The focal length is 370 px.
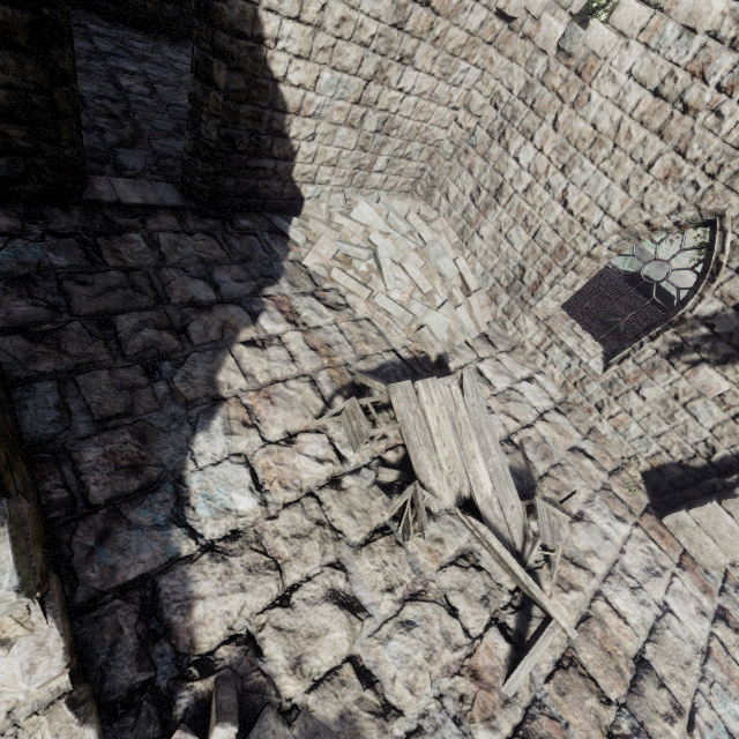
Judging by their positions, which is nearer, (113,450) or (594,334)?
(113,450)

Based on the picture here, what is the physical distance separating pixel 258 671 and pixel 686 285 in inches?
1449

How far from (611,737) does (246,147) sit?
393 inches

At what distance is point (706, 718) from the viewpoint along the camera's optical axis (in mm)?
4977

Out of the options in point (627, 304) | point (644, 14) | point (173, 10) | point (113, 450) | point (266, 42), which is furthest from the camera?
point (627, 304)

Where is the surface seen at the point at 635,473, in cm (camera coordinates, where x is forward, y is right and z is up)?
(772, 556, -218)

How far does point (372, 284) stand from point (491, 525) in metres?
4.87

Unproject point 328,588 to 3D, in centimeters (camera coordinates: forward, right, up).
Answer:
(411, -46, -244)

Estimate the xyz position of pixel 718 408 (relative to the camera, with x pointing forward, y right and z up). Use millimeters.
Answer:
(6598, 6237, -691)

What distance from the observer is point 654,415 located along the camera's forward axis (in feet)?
24.1

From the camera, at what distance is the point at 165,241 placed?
20.3 ft

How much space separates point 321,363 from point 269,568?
3.10 meters

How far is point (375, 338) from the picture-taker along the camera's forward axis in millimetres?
7039

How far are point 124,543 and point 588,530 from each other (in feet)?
21.9

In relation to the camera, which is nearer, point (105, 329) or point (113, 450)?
point (113, 450)

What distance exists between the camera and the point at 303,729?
3289mm

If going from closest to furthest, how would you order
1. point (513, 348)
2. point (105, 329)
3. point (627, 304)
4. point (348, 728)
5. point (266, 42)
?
point (348, 728), point (105, 329), point (266, 42), point (513, 348), point (627, 304)

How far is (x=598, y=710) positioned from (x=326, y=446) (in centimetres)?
460

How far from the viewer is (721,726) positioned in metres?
5.00

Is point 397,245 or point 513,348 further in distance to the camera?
point 513,348

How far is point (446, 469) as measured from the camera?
17.0ft

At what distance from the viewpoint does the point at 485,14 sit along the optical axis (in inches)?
276

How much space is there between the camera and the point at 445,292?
27.1ft
